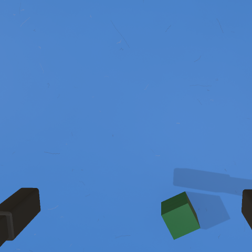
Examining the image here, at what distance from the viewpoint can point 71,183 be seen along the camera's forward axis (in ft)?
0.591

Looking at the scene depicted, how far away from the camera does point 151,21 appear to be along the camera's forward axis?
6.19 inches

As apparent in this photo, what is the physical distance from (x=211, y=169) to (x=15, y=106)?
13.6 centimetres

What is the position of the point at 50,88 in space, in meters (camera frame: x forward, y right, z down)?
(0.172, -0.048, -0.024)

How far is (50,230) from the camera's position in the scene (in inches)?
7.38

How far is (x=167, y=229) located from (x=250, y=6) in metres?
0.156

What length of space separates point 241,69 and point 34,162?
14.9 centimetres

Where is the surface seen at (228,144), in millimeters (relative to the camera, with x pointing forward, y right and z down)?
(162, 68, 12)

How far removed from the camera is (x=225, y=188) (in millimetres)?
166

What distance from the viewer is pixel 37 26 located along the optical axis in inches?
6.59

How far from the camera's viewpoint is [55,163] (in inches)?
7.06

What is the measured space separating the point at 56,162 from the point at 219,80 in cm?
12.0

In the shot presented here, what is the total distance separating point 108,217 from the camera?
0.180m

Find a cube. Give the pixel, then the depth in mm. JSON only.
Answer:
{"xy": [179, 215], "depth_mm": 154}

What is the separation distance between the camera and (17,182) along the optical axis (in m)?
0.185
